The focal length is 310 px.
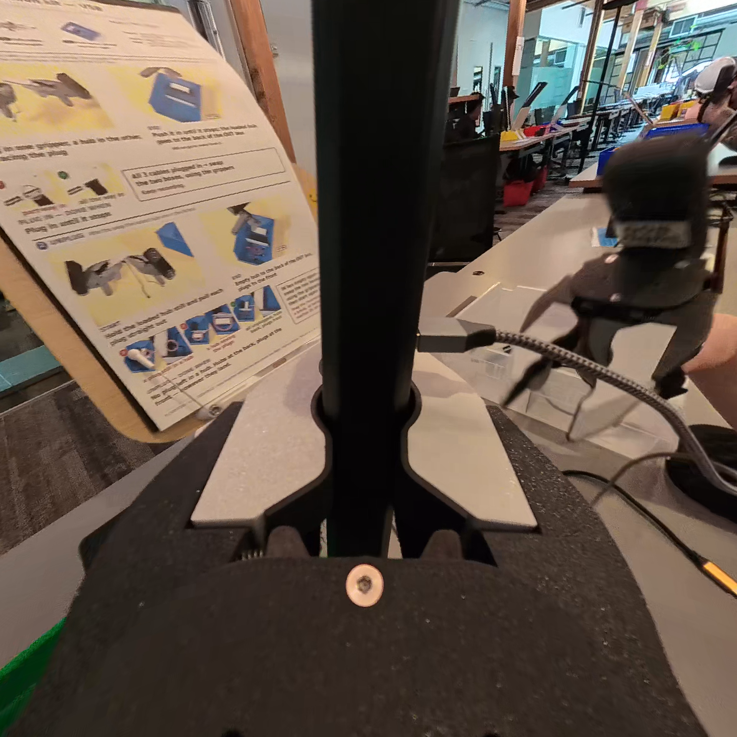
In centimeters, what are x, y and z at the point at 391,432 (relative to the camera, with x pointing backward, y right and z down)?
(-8.5, 0.6, 1.7)

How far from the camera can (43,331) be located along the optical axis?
0.849ft

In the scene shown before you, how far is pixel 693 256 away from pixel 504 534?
0.861 feet

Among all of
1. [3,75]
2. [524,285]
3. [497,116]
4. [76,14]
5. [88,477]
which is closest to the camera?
[3,75]

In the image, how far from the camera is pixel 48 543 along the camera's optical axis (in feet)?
1.252

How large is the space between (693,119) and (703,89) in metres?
0.759

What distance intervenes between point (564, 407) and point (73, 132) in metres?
0.583

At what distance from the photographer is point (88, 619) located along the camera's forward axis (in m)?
0.048

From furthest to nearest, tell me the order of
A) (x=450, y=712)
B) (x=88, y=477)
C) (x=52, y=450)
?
(x=52, y=450) > (x=88, y=477) > (x=450, y=712)

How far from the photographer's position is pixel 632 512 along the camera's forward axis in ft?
1.073

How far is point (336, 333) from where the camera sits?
2.80 inches

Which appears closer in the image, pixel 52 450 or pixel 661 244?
pixel 661 244

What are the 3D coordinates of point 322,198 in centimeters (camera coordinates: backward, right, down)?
(-5.9, -0.9, -3.3)

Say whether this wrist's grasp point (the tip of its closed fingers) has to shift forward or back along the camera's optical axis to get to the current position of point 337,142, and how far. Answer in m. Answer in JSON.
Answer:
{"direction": "back", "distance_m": 0.091}

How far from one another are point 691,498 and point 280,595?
1.533ft

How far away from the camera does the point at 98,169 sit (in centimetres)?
27.7

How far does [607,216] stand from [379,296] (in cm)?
162.6

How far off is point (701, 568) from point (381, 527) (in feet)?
1.215

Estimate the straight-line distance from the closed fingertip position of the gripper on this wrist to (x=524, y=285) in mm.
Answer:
858

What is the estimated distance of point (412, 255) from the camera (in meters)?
0.063

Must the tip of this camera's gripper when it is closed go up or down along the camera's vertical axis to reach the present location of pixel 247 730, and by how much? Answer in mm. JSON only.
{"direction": "down", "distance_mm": 51}

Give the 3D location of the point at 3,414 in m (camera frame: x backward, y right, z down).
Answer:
(-1.905, -2.248, 0.285)

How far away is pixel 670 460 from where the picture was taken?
357 millimetres

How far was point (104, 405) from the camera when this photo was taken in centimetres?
28.5

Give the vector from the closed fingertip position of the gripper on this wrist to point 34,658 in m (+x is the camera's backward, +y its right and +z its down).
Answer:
(-0.067, -0.227, 0.207)

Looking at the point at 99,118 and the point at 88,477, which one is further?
the point at 88,477

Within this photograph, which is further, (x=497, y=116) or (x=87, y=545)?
(x=497, y=116)
